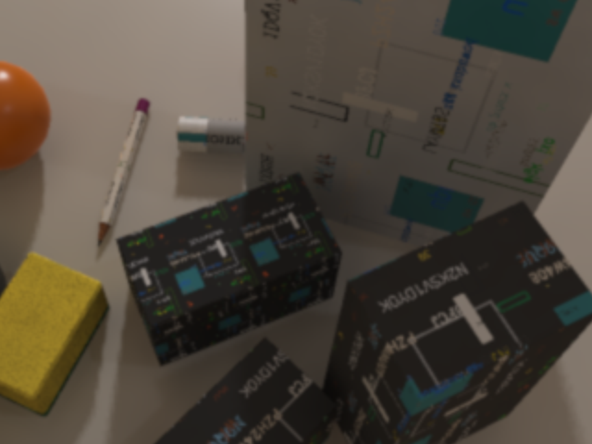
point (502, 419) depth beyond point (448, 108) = 3.5in.
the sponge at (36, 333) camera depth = 21.7in.
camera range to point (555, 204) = 26.1in.
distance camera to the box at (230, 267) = 21.5in.
